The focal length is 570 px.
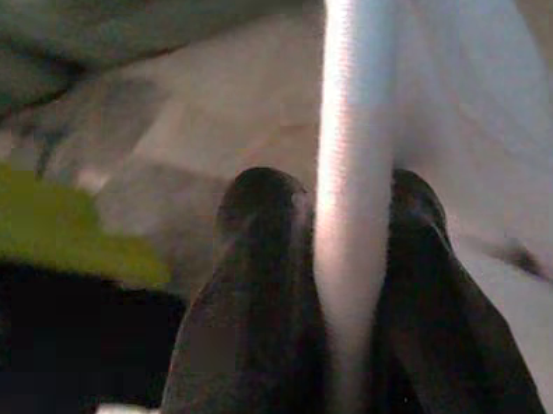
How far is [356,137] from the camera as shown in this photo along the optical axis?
6.2cm

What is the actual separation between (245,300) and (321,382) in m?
0.01

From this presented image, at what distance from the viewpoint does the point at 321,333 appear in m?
0.06

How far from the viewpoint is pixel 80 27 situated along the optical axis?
3.113 feet

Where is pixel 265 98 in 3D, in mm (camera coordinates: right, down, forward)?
(-19, -193, 995)

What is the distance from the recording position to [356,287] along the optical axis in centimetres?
6.3

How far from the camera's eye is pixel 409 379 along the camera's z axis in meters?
0.06

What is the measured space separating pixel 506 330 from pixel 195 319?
34 mm

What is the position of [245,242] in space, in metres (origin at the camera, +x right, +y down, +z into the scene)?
(-0.004, 0.004, 0.066)

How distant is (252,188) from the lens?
7.8cm

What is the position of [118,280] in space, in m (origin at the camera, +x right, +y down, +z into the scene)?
(-0.231, 0.107, 0.840)

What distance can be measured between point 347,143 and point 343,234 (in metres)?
0.01

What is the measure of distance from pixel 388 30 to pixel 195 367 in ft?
0.14

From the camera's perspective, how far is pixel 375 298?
0.208 ft

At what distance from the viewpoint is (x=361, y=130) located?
62mm

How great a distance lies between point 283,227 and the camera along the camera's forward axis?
0.219 feet
